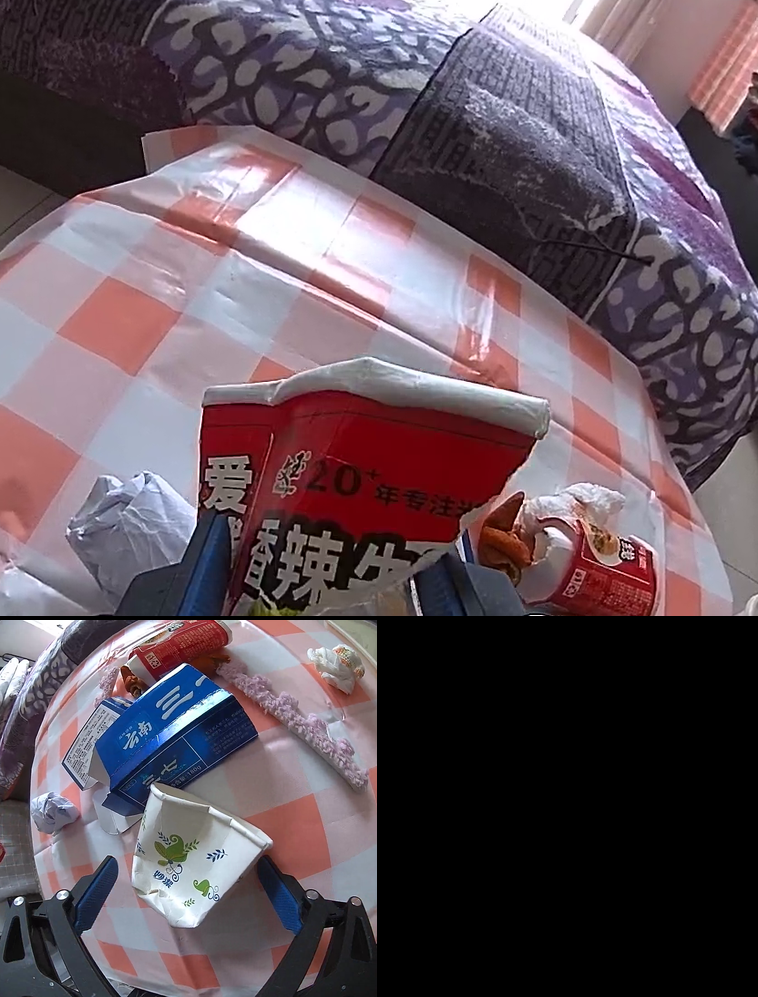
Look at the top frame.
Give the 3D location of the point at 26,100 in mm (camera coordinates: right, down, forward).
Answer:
(-436, -284, 581)

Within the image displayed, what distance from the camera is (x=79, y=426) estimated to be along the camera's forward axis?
25.2 centimetres

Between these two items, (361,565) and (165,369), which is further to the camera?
(165,369)

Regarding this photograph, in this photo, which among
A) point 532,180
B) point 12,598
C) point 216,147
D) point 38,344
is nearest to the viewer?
point 12,598

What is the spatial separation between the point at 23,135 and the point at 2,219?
0.392ft

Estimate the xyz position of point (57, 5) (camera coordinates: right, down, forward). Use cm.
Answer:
(-35.5, -37.0, 50.5)

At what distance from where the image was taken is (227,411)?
11.7cm

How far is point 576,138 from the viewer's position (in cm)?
62.3

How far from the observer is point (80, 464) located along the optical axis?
24.0 centimetres

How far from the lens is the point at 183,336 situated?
12.43 inches

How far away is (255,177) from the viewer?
1.472 ft

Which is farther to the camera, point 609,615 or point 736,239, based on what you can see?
point 736,239

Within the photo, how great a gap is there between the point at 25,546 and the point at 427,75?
0.54 meters

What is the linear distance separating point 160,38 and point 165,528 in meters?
0.51

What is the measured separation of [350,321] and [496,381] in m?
0.11

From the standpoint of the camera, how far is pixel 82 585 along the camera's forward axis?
202mm

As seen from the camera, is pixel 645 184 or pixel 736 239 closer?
pixel 645 184

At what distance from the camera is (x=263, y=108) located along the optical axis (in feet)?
1.76

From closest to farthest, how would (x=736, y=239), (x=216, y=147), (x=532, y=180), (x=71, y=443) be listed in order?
(x=71, y=443)
(x=216, y=147)
(x=532, y=180)
(x=736, y=239)

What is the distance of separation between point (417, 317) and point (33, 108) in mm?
564

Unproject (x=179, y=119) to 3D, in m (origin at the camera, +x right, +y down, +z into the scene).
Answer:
(-0.208, -0.208, 0.555)

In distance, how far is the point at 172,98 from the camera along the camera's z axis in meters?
0.54

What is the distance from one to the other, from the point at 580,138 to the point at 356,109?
0.29 meters
